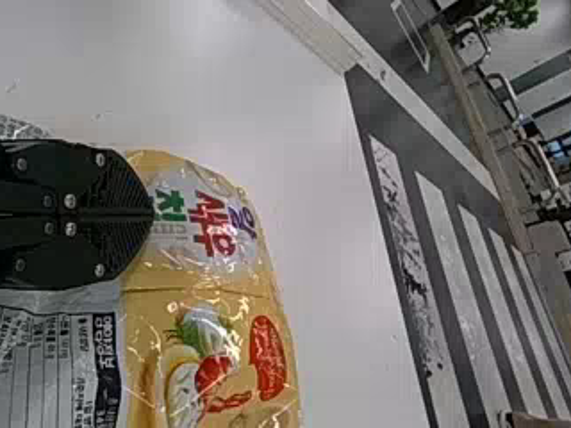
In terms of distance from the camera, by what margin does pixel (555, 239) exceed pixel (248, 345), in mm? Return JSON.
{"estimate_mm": 5575}
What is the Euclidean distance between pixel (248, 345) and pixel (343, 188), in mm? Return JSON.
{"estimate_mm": 323}
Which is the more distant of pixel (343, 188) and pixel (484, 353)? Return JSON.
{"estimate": "pixel (484, 353)"}
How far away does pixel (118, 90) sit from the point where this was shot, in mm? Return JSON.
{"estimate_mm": 286}
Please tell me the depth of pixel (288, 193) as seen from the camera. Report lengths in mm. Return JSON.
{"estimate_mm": 400}
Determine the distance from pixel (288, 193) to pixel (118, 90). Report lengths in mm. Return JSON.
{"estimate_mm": 187}
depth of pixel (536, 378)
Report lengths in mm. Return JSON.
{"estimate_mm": 3694}
